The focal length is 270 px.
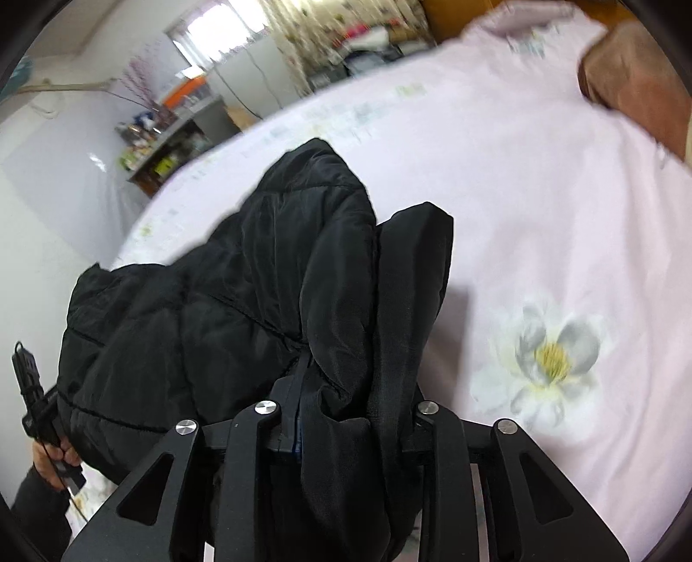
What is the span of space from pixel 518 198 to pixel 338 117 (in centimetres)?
45.4

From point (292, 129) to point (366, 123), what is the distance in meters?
0.258

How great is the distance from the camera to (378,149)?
0.338 meters

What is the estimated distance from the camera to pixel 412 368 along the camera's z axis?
8.9cm

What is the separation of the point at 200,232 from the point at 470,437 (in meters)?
0.510

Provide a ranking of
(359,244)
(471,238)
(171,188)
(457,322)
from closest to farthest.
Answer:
1. (359,244)
2. (457,322)
3. (471,238)
4. (171,188)

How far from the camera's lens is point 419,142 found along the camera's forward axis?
0.308m

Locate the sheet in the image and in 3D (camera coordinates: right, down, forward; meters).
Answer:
(541, 195), at (0.184, -0.089, 0.187)

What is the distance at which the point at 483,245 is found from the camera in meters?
0.191

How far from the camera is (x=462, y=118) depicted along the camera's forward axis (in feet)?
1.006

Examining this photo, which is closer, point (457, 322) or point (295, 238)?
point (295, 238)

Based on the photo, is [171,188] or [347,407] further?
[171,188]

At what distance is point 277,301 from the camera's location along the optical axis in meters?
0.152

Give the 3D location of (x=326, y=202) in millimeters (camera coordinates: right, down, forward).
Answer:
(-10, -46, 137)

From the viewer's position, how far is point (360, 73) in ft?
3.310

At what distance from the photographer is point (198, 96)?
3.917ft

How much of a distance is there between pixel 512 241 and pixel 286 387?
19.3 centimetres

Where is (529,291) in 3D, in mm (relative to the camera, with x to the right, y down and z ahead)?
(130, 1, 156)
